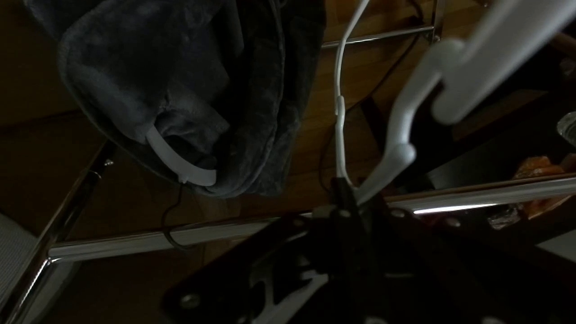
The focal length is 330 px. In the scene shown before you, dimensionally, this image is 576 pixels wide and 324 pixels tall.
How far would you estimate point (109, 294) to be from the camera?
1006 millimetres

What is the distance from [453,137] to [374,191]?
3.276 ft

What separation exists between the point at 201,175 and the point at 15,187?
698 millimetres

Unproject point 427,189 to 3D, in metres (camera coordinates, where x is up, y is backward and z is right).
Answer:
(-0.072, -0.892, 0.371)

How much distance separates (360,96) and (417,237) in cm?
115.5

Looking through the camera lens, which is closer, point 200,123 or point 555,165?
point 200,123

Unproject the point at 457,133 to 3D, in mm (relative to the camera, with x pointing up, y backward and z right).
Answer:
(91, -1022, 518)

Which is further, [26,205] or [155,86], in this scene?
[26,205]

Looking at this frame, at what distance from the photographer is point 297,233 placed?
11.3 centimetres

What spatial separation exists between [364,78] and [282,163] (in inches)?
28.05

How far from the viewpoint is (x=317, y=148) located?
4.460 feet

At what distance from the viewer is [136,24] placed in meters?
0.357

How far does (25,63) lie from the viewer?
60.1 cm

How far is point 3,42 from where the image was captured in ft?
1.872

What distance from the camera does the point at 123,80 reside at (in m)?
0.333

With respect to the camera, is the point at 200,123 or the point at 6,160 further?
the point at 6,160

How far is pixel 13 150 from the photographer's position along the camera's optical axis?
2.439 ft
